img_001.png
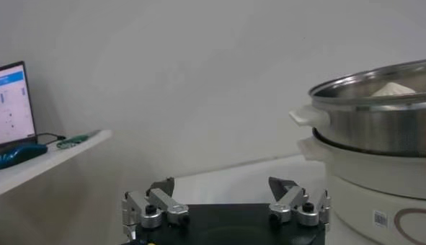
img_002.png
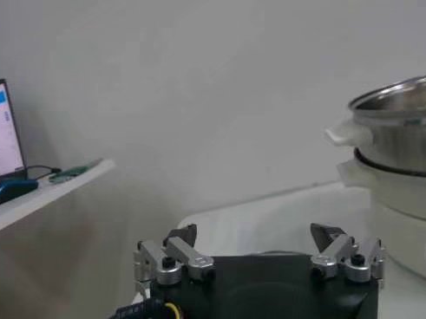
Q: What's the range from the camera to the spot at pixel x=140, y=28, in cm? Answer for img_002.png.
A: 68.9 cm.
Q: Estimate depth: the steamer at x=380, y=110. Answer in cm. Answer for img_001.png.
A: 26.9 cm.
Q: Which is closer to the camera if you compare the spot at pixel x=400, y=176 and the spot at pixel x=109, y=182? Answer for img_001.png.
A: The spot at pixel x=400, y=176.
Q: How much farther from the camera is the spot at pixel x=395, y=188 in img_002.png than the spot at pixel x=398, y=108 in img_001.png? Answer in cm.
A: 5.0 cm.
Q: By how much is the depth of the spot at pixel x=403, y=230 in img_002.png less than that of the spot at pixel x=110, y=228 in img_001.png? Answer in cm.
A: 51.6 cm.
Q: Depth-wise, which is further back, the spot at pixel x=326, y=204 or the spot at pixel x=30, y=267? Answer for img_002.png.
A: The spot at pixel x=30, y=267.
